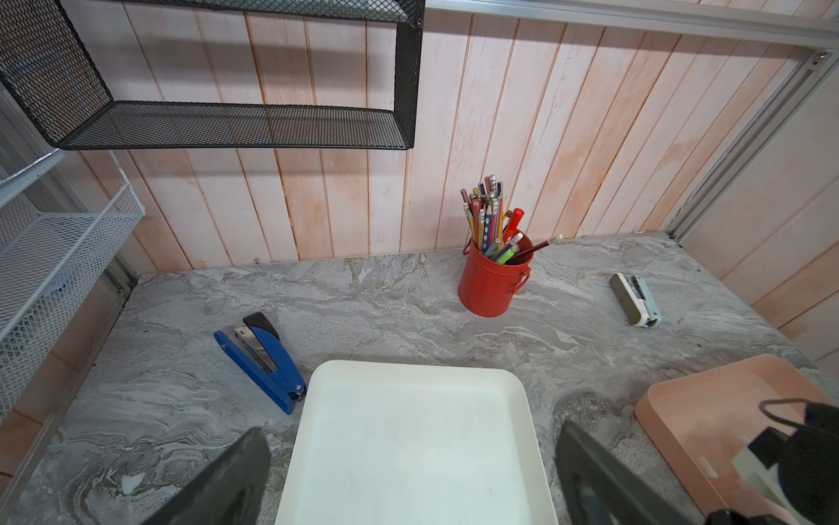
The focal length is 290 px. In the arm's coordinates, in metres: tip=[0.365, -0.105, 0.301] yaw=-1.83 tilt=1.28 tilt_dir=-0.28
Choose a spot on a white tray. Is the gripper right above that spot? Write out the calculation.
White tray: at (409, 371)
Where the gripper would land: below the picture
Gap right in the picture ≈ 0.015 m
Gap up in the picture ≈ 0.159 m
Picture right, in the arm's axes = (cos(yaw), sin(yaw)) = (cos(-1.83), sin(-1.83)) = (-0.256, -0.967)
Picture up, in the arm's axes = (-sin(yaw), cos(yaw)) = (0.967, -0.256)
Move = gap right × picture right + gap up × picture up = 0.015 × (-0.256, -0.967) + 0.159 × (0.967, -0.256) = (0.150, -0.055) m
New position = tip + move = (0.365, -0.105) + (0.150, -0.055) = (0.515, -0.160) m
Distance to move = √(0.150² + (-0.055)²) = 0.160 m
Lined up (within 0.02 m)? 0.160 ≥ 0.02, so no
